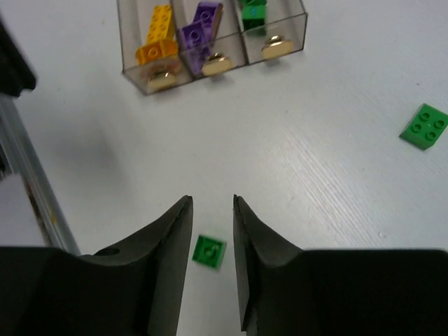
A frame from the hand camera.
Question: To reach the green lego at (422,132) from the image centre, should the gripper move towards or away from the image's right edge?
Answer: towards

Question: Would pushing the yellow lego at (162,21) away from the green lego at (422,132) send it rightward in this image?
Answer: no

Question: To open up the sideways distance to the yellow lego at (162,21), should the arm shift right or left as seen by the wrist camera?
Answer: right

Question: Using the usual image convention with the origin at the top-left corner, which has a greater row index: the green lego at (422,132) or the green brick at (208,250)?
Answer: the green brick

